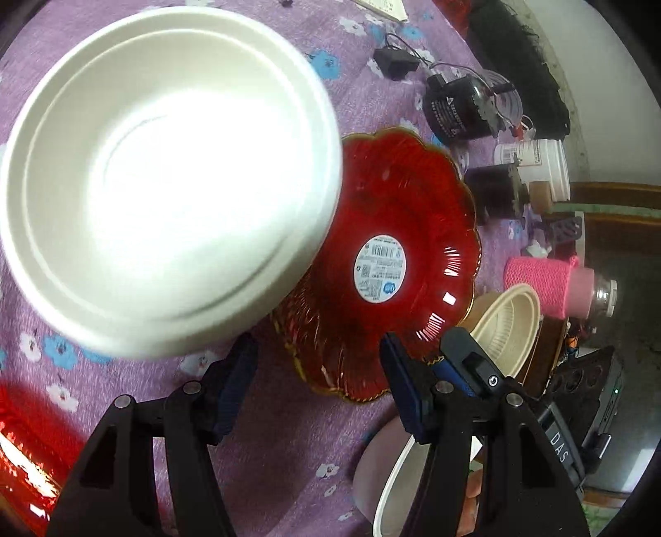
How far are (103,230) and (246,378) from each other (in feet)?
0.29

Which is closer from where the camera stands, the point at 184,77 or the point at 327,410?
the point at 184,77

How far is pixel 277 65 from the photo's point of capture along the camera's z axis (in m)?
0.07

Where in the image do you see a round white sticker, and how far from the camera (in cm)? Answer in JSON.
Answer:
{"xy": [381, 269], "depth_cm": 15.9}

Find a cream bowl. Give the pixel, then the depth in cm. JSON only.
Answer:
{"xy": [508, 322], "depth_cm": 24.8}

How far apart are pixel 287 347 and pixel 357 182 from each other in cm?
9.1

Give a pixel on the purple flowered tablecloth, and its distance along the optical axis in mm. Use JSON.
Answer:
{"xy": [285, 455], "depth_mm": 140}

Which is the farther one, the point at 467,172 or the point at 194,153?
the point at 467,172

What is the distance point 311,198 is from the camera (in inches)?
3.33

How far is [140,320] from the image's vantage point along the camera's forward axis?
6.5 cm

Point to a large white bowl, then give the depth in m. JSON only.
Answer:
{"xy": [165, 182], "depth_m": 0.091}

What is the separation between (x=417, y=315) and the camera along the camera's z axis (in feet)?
0.57

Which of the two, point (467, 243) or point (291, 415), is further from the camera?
point (467, 243)

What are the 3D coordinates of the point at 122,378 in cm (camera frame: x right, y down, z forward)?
(-9.6, 5.3, 9.0)

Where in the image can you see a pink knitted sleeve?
[541,285]

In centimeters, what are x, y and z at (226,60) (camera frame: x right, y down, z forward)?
(-3.7, -8.5, 7.2)

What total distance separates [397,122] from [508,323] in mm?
267

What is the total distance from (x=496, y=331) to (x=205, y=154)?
347mm

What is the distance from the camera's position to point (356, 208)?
0.14m

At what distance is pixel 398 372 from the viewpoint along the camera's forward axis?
92 mm

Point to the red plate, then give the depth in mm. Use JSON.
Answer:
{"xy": [413, 231], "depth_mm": 164}

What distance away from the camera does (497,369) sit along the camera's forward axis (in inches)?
3.95

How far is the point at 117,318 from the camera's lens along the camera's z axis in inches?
2.38
